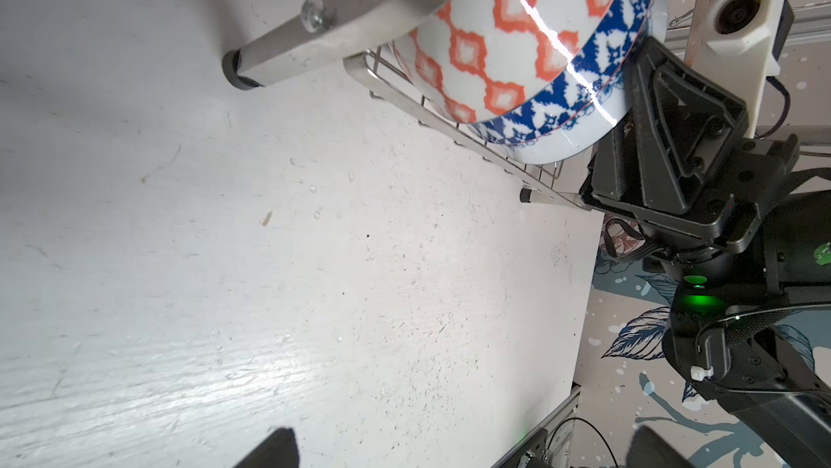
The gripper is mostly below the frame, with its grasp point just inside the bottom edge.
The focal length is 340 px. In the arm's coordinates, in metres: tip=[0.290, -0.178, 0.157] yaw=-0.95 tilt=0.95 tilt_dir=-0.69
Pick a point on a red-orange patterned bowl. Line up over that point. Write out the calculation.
Red-orange patterned bowl: at (502, 38)
Where the gripper would land: (229, 308)
Offset right in the image ~ 0.051 m
Offset up in the image ~ 0.107 m
Image right, in the arm's axes = (cos(yaw), sin(yaw)) = (cos(-0.95), sin(-0.95)) = (0.582, -0.813)
Image up, in the arm's axes = (-sin(yaw), cos(yaw)) = (0.813, 0.582)
Move = offset right * image right + offset up * image up = 0.051 * (0.582, -0.813) + 0.107 * (0.813, 0.582) = (0.117, 0.021) m
Goal = tip + move = (0.290, -0.178) + (0.117, 0.021) = (0.407, -0.157) m
Distance to move = sqrt(0.117**2 + 0.021**2) = 0.119 m
Already lined up (within 0.02 m)? 0.119 >= 0.02, so no
